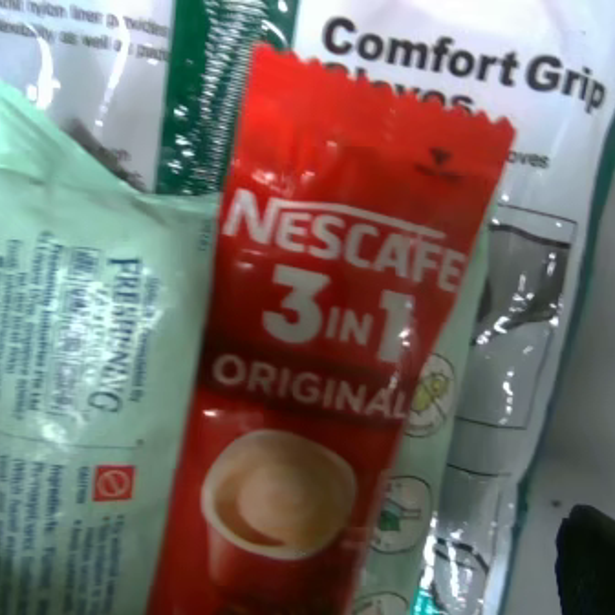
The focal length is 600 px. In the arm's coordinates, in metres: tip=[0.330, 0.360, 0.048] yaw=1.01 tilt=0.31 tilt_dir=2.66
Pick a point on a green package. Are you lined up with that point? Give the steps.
Green package: pixel (92, 249)
Spot straight below the gripper: (291, 505)
Offset right in the image: about -0.024 m
Offset up in the image: about 0.045 m
Image right, in the arm's axes = (cos(yaw), sin(yaw)) = (cos(1.01), sin(1.01)) = (0.532, 0.847)
Image up, in the arm's axes = (-sin(yaw), cos(yaw)) = (-0.847, 0.532)
Move = offset right * image right + offset up * image up = -0.024 * (0.532, 0.847) + 0.045 * (-0.847, 0.532) = (-0.051, 0.004) m
Goal = tip + move = (0.330, 0.360) + (-0.051, 0.004) = (0.279, 0.364) m
Distance to move = sqrt((-0.051)^2 + 0.004^2) = 0.051 m
Lined up (within 0.02 m)? 0.051 >= 0.02, so no
